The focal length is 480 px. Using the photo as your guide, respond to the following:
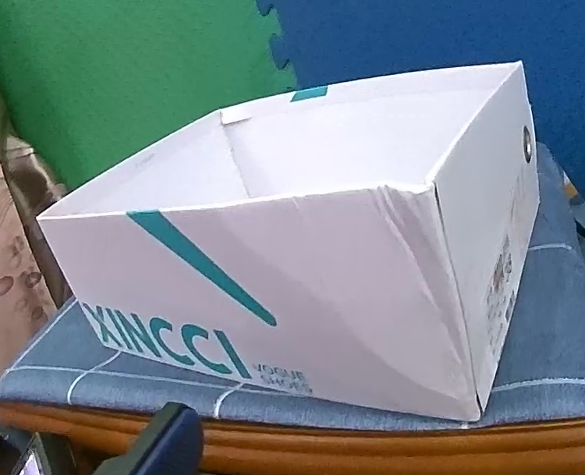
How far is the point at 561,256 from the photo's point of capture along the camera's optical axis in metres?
0.269

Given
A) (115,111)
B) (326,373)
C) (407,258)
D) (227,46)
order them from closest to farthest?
(407,258) → (326,373) → (227,46) → (115,111)

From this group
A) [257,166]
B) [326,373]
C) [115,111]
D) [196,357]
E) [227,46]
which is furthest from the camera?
[115,111]

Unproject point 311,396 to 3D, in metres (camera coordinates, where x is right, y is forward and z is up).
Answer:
(0.008, 0.236, -0.081)

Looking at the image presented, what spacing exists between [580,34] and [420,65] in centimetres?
18.5

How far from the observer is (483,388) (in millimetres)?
186

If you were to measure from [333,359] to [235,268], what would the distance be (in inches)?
2.30

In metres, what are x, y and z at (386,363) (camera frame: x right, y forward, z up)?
(0.038, 0.192, -0.052)

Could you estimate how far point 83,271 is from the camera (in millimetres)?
303

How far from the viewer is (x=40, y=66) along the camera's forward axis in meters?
0.751

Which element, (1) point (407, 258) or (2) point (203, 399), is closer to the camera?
(1) point (407, 258)

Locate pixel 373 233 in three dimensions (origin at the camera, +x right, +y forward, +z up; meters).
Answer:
(0.027, 0.162, 0.001)

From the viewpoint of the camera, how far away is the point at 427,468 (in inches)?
7.58

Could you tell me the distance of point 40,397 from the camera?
1.020 ft

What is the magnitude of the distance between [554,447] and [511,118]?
0.185m

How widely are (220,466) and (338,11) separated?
0.481 meters

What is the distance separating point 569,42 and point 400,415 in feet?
1.428

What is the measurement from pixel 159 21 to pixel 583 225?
0.614 m

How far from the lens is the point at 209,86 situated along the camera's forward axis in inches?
25.37

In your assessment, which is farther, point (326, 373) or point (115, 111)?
point (115, 111)

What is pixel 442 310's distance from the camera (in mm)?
166

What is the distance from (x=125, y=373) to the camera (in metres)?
0.305
